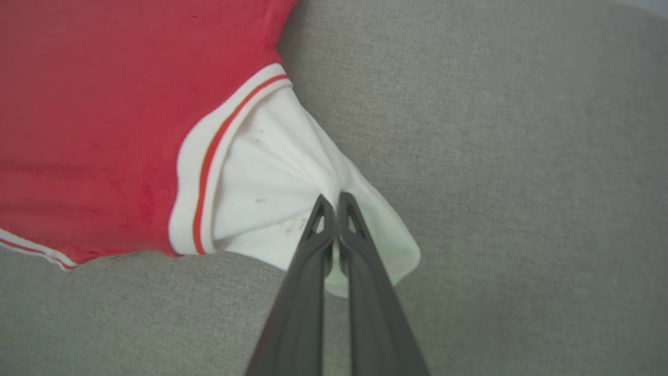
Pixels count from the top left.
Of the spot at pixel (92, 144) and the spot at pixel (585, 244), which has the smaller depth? The spot at pixel (585, 244).
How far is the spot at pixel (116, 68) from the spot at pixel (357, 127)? 20.9 centimeters.
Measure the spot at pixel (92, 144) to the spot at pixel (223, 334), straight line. 17.2 centimeters.
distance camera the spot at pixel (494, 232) 16.4 centimeters.
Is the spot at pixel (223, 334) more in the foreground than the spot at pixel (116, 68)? Yes.
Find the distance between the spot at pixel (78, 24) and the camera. 22.1 centimeters.
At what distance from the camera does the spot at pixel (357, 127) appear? 18.5 centimeters.
